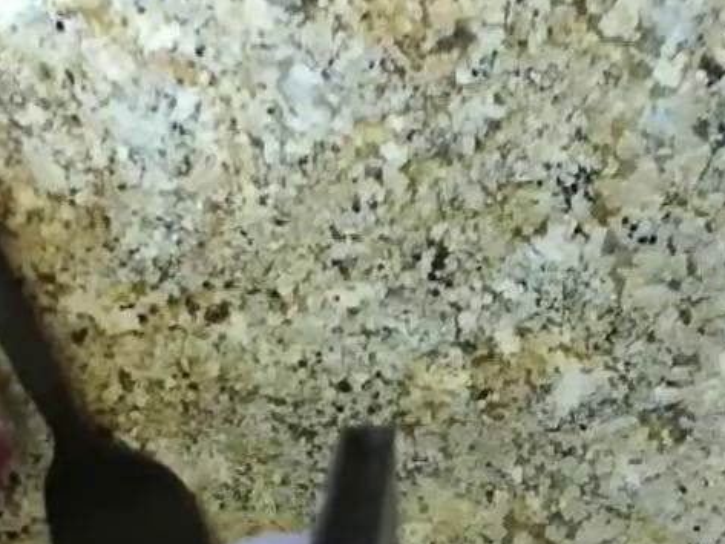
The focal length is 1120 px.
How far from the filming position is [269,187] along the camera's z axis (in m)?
0.606

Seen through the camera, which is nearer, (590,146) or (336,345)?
(590,146)

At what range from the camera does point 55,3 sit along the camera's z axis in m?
0.582

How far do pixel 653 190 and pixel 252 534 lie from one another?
1.063 feet

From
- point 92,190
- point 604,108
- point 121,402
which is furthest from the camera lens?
point 121,402

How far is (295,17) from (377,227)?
114mm

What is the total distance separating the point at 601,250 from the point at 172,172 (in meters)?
0.230

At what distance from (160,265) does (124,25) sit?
0.127m

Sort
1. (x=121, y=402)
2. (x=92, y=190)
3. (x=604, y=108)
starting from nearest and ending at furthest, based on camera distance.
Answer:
(x=604, y=108), (x=92, y=190), (x=121, y=402)

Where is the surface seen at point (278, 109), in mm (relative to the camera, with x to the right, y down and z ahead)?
(-41, -81, 589)

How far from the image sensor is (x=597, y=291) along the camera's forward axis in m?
0.610

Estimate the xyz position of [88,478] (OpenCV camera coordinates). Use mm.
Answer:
(-162, 125, 685)

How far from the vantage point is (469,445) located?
65.9cm

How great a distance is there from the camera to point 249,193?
0.609 meters

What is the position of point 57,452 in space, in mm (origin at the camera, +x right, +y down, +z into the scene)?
(-177, 108, 679)

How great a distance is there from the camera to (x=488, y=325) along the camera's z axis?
625 millimetres

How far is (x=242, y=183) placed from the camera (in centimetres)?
60.7

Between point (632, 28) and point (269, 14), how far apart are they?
0.177 metres

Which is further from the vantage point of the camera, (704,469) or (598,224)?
(704,469)

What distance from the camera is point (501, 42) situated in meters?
0.563

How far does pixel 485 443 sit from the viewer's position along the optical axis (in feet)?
2.155

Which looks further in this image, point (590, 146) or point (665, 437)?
point (665, 437)

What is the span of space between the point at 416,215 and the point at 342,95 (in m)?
0.072
